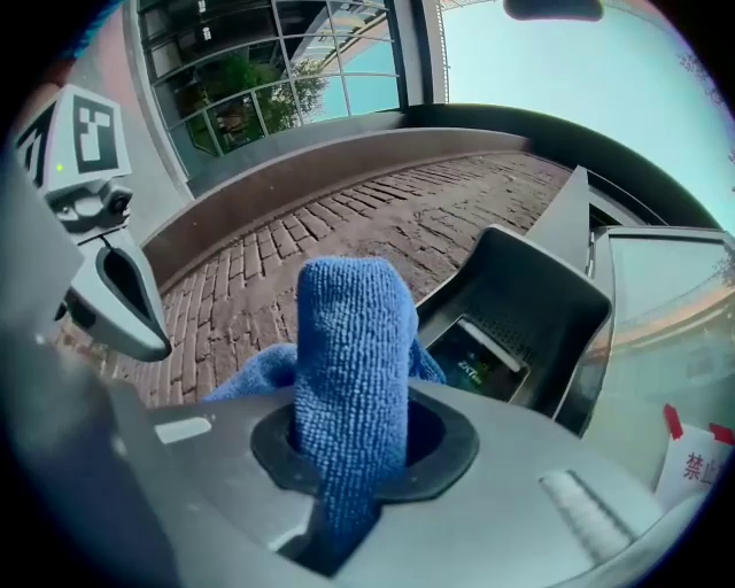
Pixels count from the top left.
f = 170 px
Operator: What is the true 3D distance from the surface at (510, 171) to the surface at (381, 320)?
Robot: My estimate is 1517mm.
Operator: Let me know whether the surface at (283, 204) is farther from the camera than 1000mm. Write 1 for yes and 0 for no.
Robot: 0
Operator: From where this photo was taken, how far away is the surface at (304, 304)?
Robot: It's roughly 65mm from the lens.
Operator: What's the distance to the surface at (470, 298) from the camera position?
Robot: The surface at (470, 298) sits about 147mm away.
Operator: Say which is nearer to the lens: the surface at (221, 267) or the surface at (510, 171).
Robot: The surface at (221, 267), I think.
Operator: Looking at this photo, what's the depth of the surface at (381, 320)?
Robot: The surface at (381, 320) sits about 61mm away.
Operator: From where this photo was taken, how far away is the surface at (283, 289)?
Robot: Depth: 407mm.
Operator: Work out how far the surface at (283, 289) is from the surface at (283, 204).
Robot: Looks like 559mm.
